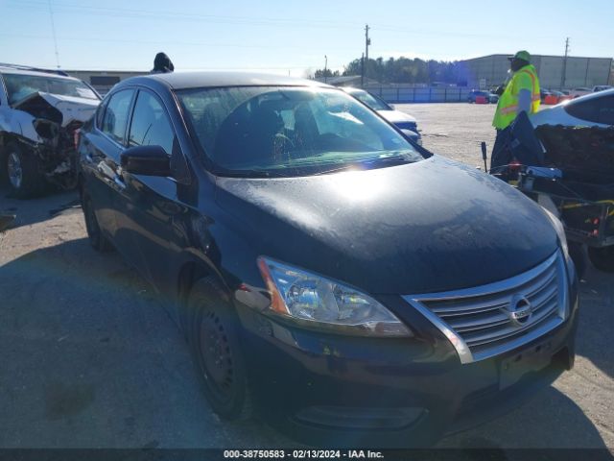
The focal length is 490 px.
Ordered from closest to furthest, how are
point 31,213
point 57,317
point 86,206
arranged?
point 57,317 → point 86,206 → point 31,213

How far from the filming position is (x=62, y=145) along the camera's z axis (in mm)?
7363

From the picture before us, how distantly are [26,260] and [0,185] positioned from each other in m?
4.52

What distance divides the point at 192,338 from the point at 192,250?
515 mm

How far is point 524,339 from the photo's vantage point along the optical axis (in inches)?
81.2

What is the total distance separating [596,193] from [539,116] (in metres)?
3.39

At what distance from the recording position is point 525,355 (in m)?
2.06

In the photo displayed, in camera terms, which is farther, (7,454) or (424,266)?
(7,454)

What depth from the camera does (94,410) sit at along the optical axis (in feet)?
8.84

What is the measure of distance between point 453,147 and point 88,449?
12.7 metres

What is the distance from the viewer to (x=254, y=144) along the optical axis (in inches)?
118

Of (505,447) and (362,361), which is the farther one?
(505,447)

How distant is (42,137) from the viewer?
719cm

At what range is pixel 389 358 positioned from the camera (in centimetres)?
187

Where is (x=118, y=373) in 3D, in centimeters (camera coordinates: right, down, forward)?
(-116, 88, 304)

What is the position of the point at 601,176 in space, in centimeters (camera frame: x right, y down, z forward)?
(275, -51, 462)

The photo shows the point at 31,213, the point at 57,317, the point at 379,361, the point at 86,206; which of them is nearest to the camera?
the point at 379,361

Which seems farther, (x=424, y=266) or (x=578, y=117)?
(x=578, y=117)

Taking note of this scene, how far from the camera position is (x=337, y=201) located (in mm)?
2418

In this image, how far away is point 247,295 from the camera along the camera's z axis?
212 cm

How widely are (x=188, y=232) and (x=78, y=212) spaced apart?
16.3ft

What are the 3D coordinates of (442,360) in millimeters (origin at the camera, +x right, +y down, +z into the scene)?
(514, 492, 1871)

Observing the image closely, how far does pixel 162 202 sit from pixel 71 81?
299 inches
